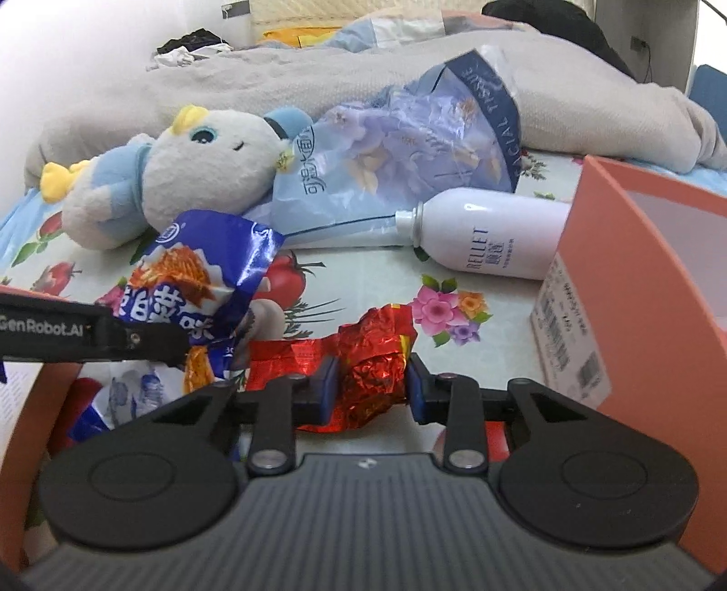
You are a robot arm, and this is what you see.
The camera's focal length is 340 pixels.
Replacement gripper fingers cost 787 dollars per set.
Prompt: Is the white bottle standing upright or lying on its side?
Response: Lying on its side

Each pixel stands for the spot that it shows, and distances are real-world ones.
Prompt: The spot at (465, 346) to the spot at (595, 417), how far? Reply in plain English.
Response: Around 13.2 centimetres, point to point.

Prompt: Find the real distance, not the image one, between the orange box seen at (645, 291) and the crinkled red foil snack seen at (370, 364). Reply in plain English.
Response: About 10.4 centimetres apart.

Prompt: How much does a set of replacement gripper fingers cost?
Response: 787 dollars

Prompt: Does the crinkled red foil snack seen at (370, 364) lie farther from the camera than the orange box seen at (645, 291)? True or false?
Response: true

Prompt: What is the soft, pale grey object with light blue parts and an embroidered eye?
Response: A plush toy

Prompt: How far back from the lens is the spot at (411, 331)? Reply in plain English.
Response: I'd estimate 14.1 centimetres.

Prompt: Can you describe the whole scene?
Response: A black robot gripper reaches over a surface covered in a fruit and flower print, with a shiny red wrapped item between its fingers. Around it are blue packets, a plush toy, a white bottle and an orange-brown box on the right. A bundled grey cover lies across the background.

